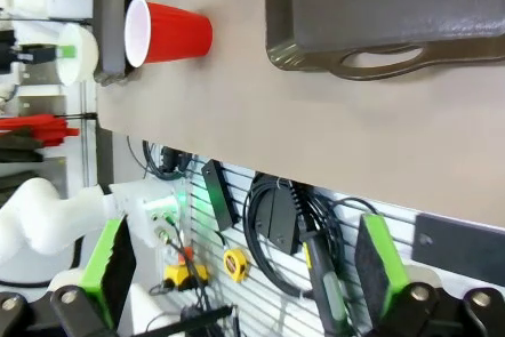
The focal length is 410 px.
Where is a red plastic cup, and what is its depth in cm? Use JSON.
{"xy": [160, 32], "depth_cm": 54.3}
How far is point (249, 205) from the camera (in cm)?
75.2
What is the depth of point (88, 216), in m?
0.919
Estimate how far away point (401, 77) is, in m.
0.338
